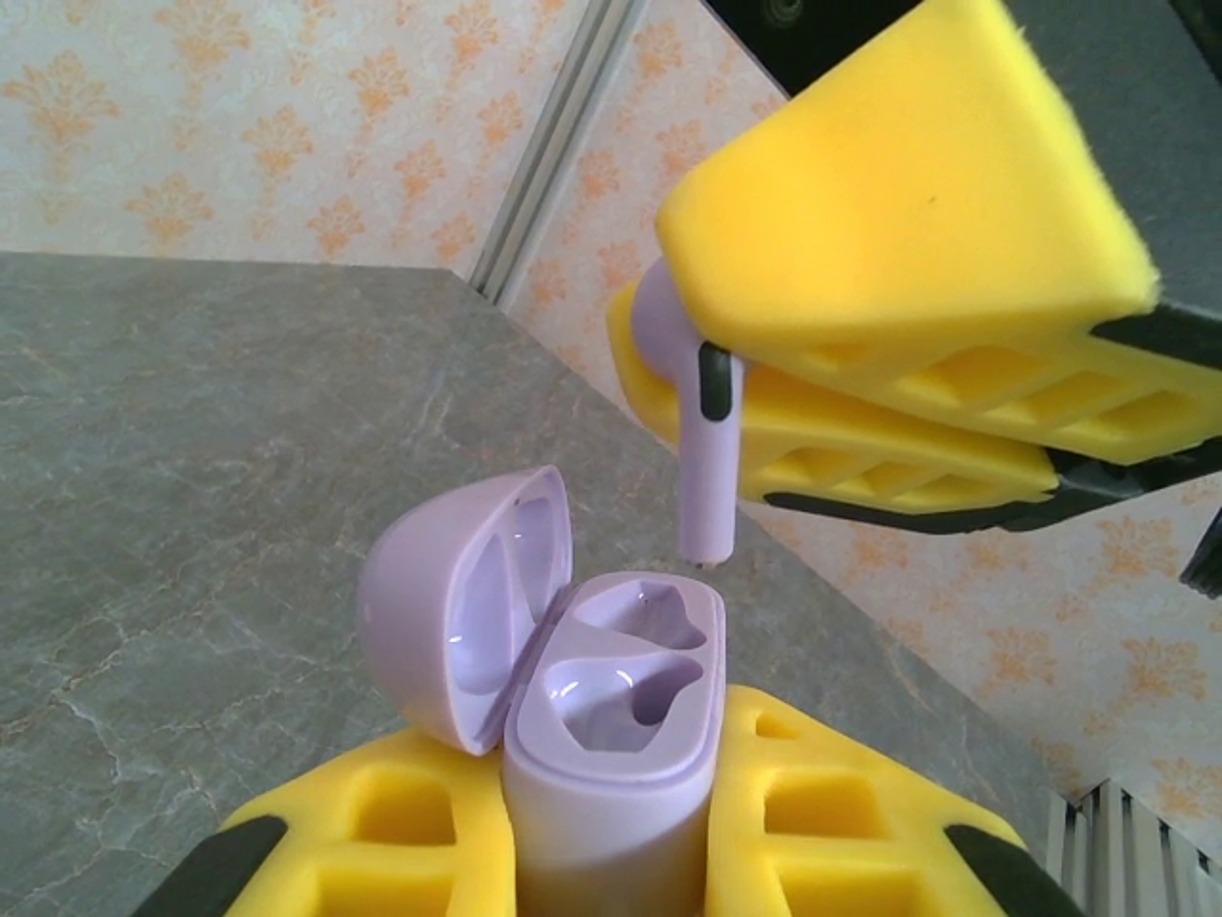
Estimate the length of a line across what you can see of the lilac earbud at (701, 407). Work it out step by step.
Physical size ≈ 2.8 cm
Edges: (673, 281), (733, 549)
Size in pixels = √((733 - 673)² + (549 - 281)²) = 275 px
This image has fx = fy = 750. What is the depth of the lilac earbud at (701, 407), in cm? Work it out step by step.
Depth = focal length × physical size / size in pixels = 750 × 2.8 / 275 = 7.6 cm
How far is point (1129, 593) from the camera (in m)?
0.561
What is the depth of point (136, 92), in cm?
47.0
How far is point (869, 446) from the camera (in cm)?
9.0
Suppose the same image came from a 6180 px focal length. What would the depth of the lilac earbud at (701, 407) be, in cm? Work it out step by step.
Depth = focal length × physical size / size in pixels = 6180 × 2.8 / 275 = 62.9 cm
